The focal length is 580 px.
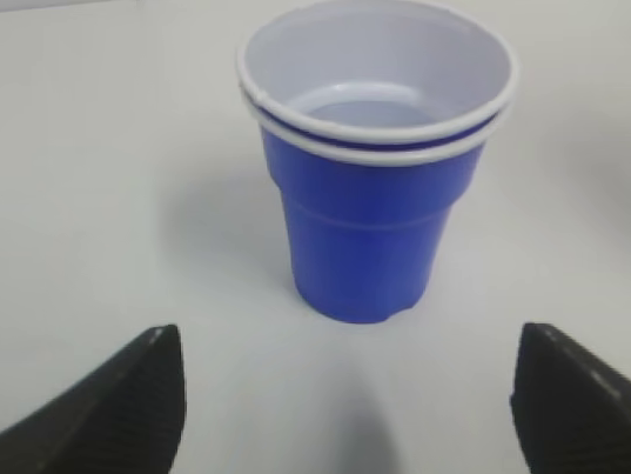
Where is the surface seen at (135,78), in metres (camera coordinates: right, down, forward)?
(-0.096, -0.085, 0.310)

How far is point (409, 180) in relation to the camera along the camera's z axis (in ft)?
0.47

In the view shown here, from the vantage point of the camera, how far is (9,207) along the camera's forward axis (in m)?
0.24

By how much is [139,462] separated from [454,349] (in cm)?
12.0

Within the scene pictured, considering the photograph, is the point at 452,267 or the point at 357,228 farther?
the point at 452,267

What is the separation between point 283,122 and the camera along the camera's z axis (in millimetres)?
142

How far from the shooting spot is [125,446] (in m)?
0.09

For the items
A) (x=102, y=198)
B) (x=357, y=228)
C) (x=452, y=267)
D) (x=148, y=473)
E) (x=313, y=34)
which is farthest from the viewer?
(x=102, y=198)

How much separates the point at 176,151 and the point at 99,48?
0.11m

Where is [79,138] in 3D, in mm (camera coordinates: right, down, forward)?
(-109, -46, 272)

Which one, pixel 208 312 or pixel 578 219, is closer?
pixel 208 312

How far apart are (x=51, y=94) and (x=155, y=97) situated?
0.05 meters

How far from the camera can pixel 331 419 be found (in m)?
0.17

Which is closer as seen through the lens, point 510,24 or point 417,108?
point 417,108

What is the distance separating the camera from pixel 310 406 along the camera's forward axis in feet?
0.57

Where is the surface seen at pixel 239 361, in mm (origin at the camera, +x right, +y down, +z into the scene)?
(-24, 39, 186)

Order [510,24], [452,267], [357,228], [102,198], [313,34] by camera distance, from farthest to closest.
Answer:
1. [510,24]
2. [102,198]
3. [452,267]
4. [313,34]
5. [357,228]

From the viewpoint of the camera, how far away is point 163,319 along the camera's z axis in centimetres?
19.8

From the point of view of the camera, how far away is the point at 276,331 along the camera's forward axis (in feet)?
0.64

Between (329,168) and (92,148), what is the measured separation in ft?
0.54

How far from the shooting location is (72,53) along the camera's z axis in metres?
0.33

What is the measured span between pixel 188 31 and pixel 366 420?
0.27 meters
